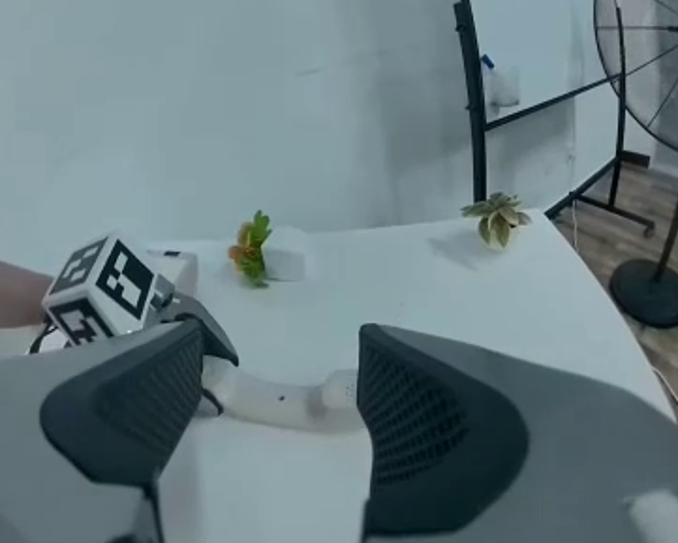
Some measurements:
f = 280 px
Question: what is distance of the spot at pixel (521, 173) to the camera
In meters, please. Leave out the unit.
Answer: 1.245

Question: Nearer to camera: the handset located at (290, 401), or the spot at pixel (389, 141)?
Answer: handset located at (290, 401)

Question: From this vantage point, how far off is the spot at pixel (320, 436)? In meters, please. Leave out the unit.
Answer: 0.267

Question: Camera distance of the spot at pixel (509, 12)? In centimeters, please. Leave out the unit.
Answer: 50.4

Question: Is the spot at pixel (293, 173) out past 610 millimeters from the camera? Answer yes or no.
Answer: yes

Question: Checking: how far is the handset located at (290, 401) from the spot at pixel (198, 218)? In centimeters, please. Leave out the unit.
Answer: 67.8

